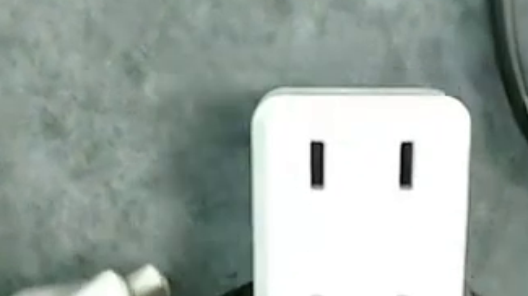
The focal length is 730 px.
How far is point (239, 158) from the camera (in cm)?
12.5
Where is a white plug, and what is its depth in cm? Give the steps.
Location: (359, 168)
Edges: (255, 272), (463, 272)
Apparent size = 463 - 255 = 208 px
Real size ≈ 3.0 cm
Depth = focal length · real size / apparent size = 730 · 3.0 / 208 = 10.5 cm
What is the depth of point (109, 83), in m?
0.125
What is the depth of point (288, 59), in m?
0.120
